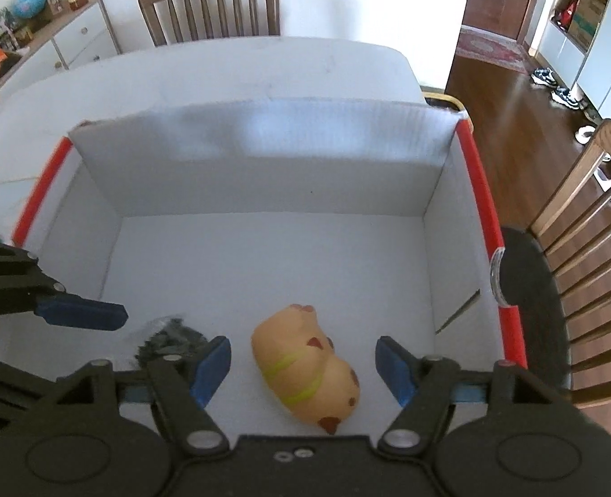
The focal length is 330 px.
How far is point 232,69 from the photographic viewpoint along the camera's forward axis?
402 millimetres

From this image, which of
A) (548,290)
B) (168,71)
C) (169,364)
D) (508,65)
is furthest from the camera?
(508,65)

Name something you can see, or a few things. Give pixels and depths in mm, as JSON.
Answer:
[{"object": "table", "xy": [252, 70], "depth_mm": 396}]

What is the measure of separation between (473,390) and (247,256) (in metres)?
0.202

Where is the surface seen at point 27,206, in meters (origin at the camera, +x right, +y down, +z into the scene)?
(-0.183, -0.030, 0.162)

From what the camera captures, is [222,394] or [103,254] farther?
[103,254]

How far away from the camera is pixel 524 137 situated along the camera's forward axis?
144.3 centimetres

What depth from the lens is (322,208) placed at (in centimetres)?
26.6

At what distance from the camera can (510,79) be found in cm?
173.6

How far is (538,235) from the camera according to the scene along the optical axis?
61.7 cm

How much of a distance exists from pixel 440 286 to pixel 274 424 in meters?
0.144

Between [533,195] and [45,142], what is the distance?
5.490 feet

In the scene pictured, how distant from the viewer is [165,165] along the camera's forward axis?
0.745ft

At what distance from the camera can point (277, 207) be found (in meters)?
0.268

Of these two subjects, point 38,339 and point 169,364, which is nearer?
point 169,364

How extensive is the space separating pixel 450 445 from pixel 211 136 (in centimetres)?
21.1

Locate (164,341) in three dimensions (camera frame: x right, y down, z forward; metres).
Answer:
(-0.094, 0.061, 0.203)

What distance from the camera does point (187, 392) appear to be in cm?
7.2
